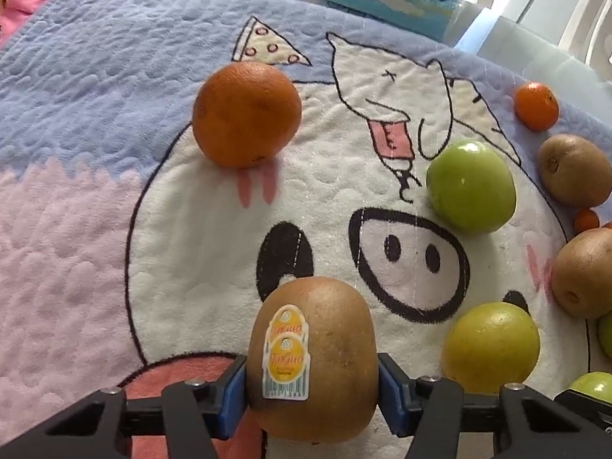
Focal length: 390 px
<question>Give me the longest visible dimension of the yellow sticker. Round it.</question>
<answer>Along its longest axis, the yellow sticker measures 3 cm.</answer>
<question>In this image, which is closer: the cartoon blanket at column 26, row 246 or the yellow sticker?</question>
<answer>Out of the cartoon blanket and the yellow sticker, closest to the camera is the yellow sticker.</answer>
